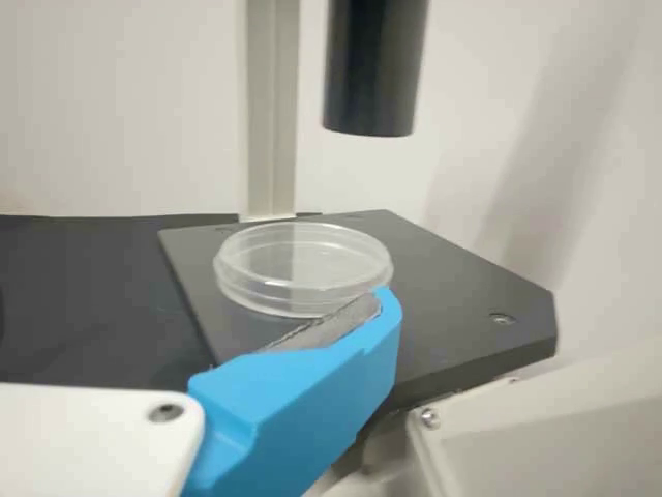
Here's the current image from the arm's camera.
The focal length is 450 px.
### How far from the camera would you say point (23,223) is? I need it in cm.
About 79.2 cm

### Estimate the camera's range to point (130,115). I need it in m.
About 0.799 m

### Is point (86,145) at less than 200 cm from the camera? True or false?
True

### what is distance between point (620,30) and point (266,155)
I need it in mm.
About 317 mm

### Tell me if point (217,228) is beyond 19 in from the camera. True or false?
False

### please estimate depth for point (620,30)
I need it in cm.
About 38.4 cm

